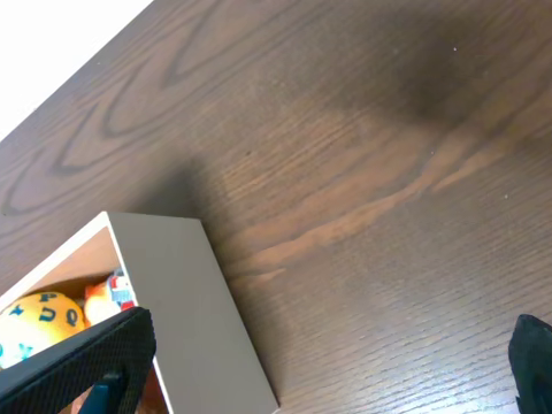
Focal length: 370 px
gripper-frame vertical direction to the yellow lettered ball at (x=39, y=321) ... down
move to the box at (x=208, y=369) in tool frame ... left 8.5 cm; down 14.6 cm; forward 12.1 cm
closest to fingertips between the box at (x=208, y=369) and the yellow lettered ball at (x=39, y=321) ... box
